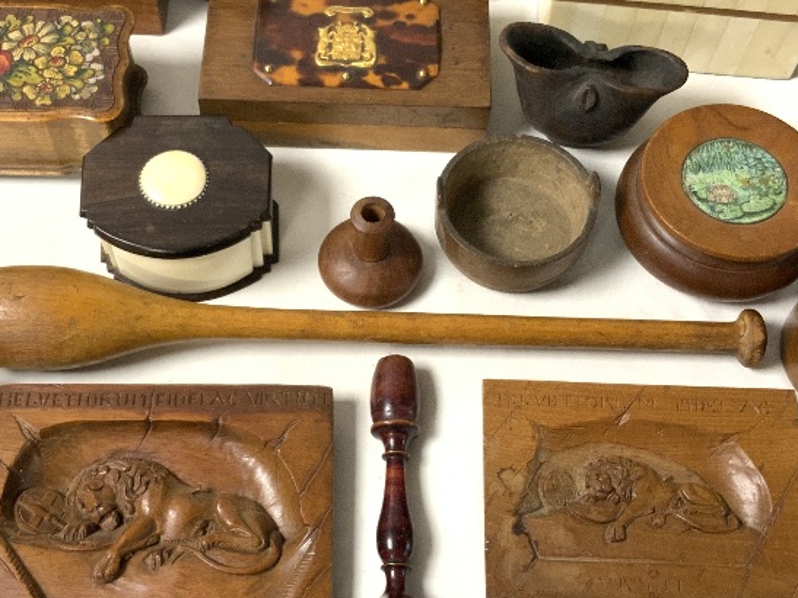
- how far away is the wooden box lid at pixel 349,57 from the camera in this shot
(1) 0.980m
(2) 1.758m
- 1
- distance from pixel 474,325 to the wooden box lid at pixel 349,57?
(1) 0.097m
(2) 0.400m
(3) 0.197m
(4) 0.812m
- 3
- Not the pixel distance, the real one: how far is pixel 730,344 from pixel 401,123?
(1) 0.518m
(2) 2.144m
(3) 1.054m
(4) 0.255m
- 4
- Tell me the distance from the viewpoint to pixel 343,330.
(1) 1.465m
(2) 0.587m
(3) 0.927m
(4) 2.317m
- 3
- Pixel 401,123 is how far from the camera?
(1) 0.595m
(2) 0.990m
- 2
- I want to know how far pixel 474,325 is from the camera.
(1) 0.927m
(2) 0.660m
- 1
